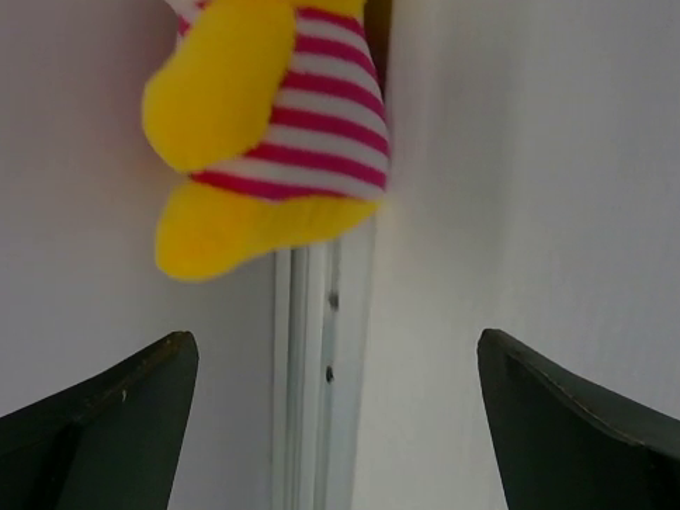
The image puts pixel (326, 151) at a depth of 0.185 m.
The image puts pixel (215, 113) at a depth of 0.161 m.
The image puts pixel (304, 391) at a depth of 0.283 m.
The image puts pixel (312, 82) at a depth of 0.176 m.
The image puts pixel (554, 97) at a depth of 0.185 m.
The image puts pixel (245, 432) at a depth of 0.309 m.
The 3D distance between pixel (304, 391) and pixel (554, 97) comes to 0.182 m.
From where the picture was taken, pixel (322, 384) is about 0.272 m away.
